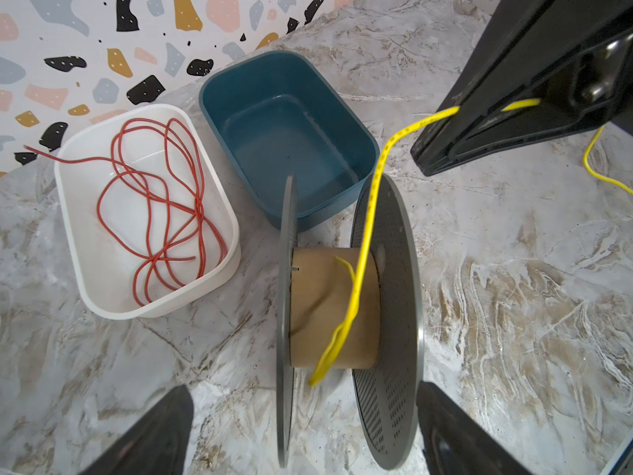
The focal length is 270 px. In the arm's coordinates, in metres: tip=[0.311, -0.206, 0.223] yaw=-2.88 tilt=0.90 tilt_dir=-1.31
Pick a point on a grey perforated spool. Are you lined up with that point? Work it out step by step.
Grey perforated spool: at (387, 383)
Where the gripper would land if lowered vertically: (302, 390)
Offset right in the picture ≈ 0.051 m
Offset up in the picture ≈ 0.006 m
Picture right, in the arm's axes = (cos(yaw), sin(yaw)) = (cos(-2.88), sin(-2.88)) = (-0.966, -0.259)
Picture up, in the arm's axes = (-sin(yaw), cos(yaw)) = (0.259, -0.966)
Move = offset right × picture right + offset up × picture up = 0.051 × (-0.966, -0.259) + 0.006 × (0.259, -0.966) = (-0.048, -0.019) m
Target = tip + move = (0.311, -0.206) + (-0.048, -0.019) = (0.263, -0.225) m
Distance to move = √((-0.048)² + (-0.019)²) = 0.052 m
Lined up (within 0.02 m)? 0.052 ≥ 0.02, so no
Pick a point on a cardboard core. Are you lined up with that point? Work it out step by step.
Cardboard core: at (322, 281)
Where the gripper would land if lowered vertically: (302, 390)
Offset right in the picture ≈ 0.013 m
Offset up in the picture ≈ 0.065 m
Picture right, in the arm's axes = (cos(yaw), sin(yaw)) = (cos(-2.88), sin(-2.88)) = (-0.966, -0.259)
Picture up, in the arm's axes = (-sin(yaw), cos(yaw)) = (0.259, -0.966)
Move = offset right × picture right + offset up × picture up = 0.013 × (-0.966, -0.259) + 0.065 × (0.259, -0.966) = (0.004, -0.066) m
Target = tip + move = (0.311, -0.206) + (0.004, -0.066) = (0.315, -0.272) m
Distance to move = √(0.004² + (-0.066)²) = 0.066 m
Lined up (within 0.02 m)? 0.066 ≥ 0.02, so no
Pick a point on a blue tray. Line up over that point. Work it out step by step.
Blue tray: at (282, 122)
Where the gripper would land if lowered vertically: (302, 390)
Offset right in the picture ≈ -0.029 m
Offset up in the picture ≈ 0.348 m
Picture right, in the arm's axes = (cos(yaw), sin(yaw)) = (cos(-2.88), sin(-2.88)) = (-0.966, -0.259)
Picture up, in the arm's axes = (-sin(yaw), cos(yaw)) = (0.259, -0.966)
Move = offset right × picture right + offset up × picture up = -0.029 × (-0.966, -0.259) + 0.348 × (0.259, -0.966) = (0.118, -0.329) m
Target = tip + move = (0.311, -0.206) + (0.118, -0.329) = (0.429, -0.535) m
Distance to move = √(0.118² + (-0.329)²) = 0.350 m
Lined up before moving (within 0.02 m)? 0.350 ≥ 0.02, so no
